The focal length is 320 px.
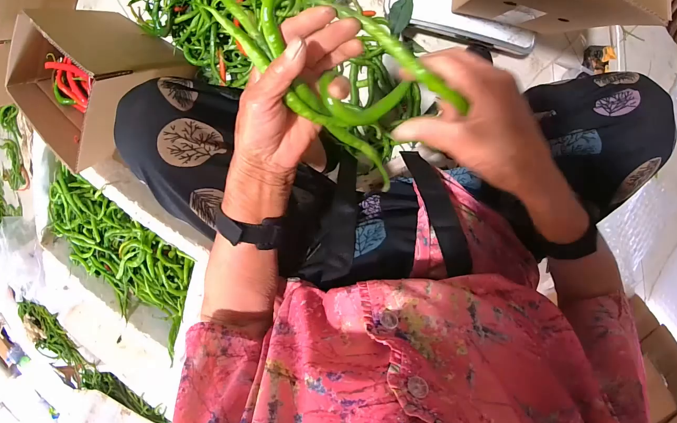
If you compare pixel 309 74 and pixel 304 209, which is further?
pixel 304 209

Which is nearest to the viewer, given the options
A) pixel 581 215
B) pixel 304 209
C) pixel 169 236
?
pixel 581 215

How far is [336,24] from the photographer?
0.208 meters

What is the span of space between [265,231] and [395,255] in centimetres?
14.4

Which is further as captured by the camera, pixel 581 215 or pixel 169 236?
pixel 169 236

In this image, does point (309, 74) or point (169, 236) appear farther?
point (169, 236)

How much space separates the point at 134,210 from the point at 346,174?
1.389 feet

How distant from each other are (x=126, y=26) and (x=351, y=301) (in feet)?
2.687

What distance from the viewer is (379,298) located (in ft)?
0.832

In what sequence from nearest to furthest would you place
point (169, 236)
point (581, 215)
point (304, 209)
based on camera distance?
point (581, 215) → point (304, 209) → point (169, 236)

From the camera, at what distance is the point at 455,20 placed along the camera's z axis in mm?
459

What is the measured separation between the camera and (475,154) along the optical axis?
206 mm

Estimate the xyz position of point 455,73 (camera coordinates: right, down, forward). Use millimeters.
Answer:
(83, -94, 200)

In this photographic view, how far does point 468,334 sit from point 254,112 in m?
0.236

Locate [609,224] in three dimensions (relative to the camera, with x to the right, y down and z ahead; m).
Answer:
(0.610, 0.060, 0.539)

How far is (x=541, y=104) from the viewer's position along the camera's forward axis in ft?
1.144

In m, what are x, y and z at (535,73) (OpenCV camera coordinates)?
(0.430, -0.279, 0.552)

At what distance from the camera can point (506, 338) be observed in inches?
8.20

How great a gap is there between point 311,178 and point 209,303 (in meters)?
0.200

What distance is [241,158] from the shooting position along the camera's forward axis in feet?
0.865

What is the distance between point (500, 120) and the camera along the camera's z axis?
191 mm

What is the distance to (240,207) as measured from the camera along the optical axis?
29.0 centimetres

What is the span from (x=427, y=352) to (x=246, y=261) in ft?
0.621
